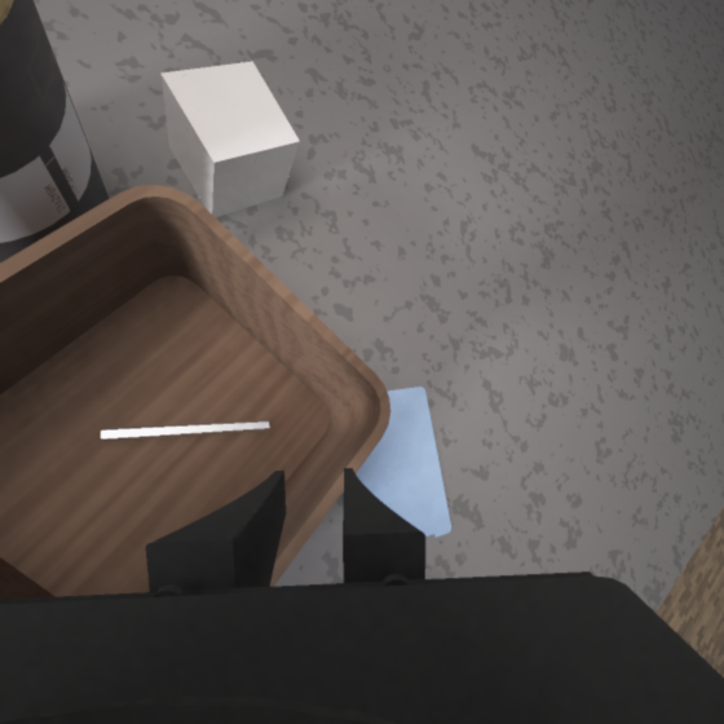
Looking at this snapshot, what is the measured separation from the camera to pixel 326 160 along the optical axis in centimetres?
23.5

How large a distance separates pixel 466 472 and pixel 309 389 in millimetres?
111

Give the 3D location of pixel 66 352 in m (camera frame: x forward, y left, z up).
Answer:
(0.159, 0.127, 0.004)

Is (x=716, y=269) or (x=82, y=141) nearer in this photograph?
(x=82, y=141)

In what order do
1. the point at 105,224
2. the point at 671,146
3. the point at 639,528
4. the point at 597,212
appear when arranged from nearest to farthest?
the point at 105,224
the point at 639,528
the point at 597,212
the point at 671,146

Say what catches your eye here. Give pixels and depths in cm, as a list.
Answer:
- bin (158, 356): 17.2 cm
- card (409, 466): 21.3 cm
- block (228, 135): 16.5 cm

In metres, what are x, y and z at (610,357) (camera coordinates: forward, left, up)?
(0.304, -0.205, 0.004)

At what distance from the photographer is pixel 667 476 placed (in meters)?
0.30

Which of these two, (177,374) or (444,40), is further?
(444,40)

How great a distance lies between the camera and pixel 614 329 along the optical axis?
31.4 centimetres

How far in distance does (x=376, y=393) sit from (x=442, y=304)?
0.13 meters

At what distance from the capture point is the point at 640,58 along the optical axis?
1.441ft

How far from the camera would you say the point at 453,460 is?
22.6 centimetres

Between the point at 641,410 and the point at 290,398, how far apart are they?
0.29 m

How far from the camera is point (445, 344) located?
242 millimetres

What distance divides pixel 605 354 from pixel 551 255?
0.305ft

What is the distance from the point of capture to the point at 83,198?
138mm

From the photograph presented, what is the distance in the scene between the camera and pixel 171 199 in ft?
0.41
